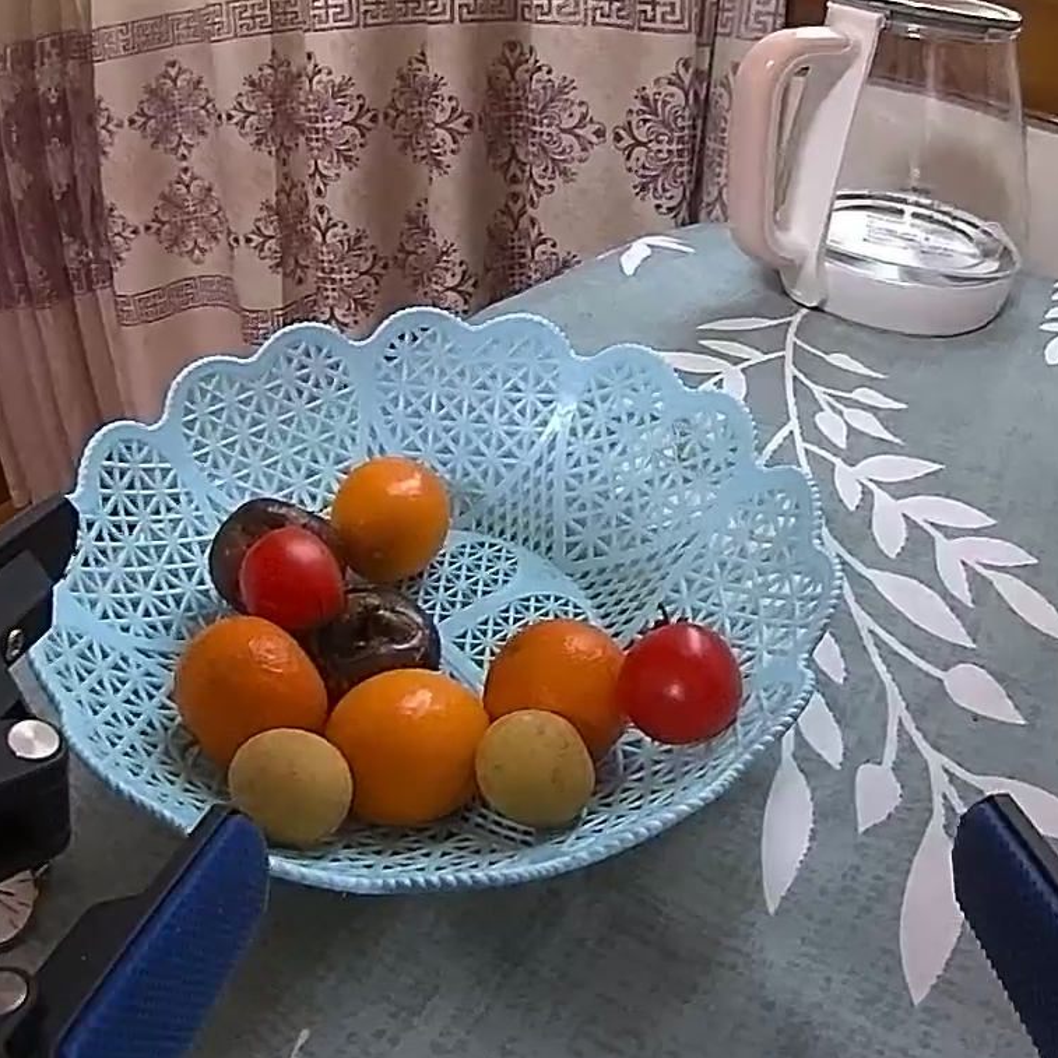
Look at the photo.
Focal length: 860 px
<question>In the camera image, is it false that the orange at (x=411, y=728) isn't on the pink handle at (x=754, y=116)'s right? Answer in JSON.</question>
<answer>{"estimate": "no"}</answer>
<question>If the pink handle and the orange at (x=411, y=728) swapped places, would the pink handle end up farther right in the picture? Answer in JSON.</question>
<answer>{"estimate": "no"}</answer>
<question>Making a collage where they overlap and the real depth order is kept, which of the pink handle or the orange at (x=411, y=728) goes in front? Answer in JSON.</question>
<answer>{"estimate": "the orange"}</answer>
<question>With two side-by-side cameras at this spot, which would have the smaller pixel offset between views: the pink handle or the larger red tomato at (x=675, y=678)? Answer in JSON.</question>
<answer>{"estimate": "the pink handle"}</answer>
